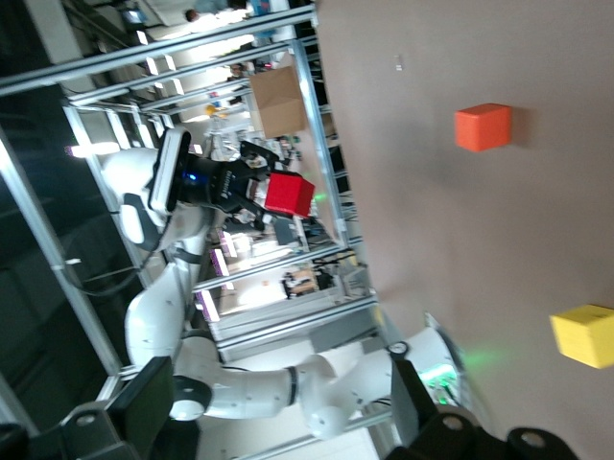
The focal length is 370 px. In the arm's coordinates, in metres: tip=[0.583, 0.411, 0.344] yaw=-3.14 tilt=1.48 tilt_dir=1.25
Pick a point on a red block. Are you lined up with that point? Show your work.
Red block: pixel (483, 125)
Spot straight below the gripper: right of the picture
Gap right in the picture ≈ -0.177 m
Gap up in the picture ≈ -0.256 m
Picture right, in the arm's axes = (cos(yaw), sin(yaw)) = (cos(-3.14), sin(-3.14)) = (-1.000, -0.002)
Picture up, in the arm's axes = (-sin(yaw), cos(yaw)) = (0.002, -1.000)
Move = gap right × picture right + gap up × picture up = -0.177 × (-1.000, -0.002) + (-0.256) × (0.002, -1.000) = (0.176, 0.256) m
Target = tip + move = (0.583, 0.411) + (0.176, 0.256) = (0.759, 0.667) m
Length of the move = √(0.176² + 0.256²) = 0.311 m
Lined up (within 0.02 m)? 0.311 ≥ 0.02, so no
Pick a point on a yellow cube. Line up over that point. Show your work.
Yellow cube: pixel (582, 330)
Spot straight below the gripper: right of the picture
Gap right in the picture ≈ 0.083 m, after correcting for the viewing angle (in raw pixels, the point is left of the landing spot)
Gap up in the picture ≈ -0.225 m
Picture right, in the arm's axes = (cos(yaw), sin(yaw)) = (cos(-3.14), sin(-3.14)) = (-1.000, -0.002)
Picture up, in the arm's axes = (-sin(yaw), cos(yaw)) = (0.002, -1.000)
Move = gap right × picture right + gap up × picture up = 0.083 × (-1.000, -0.002) + (-0.225) × (0.002, -1.000) = (-0.083, 0.225) m
Target = tip + move = (0.583, 0.411) + (-0.083, 0.225) = (0.500, 0.636) m
Length of the move = √((-0.083)² + 0.225²) = 0.240 m
Lined up before the move (within 0.02 m)? 0.240 ≥ 0.02, so no
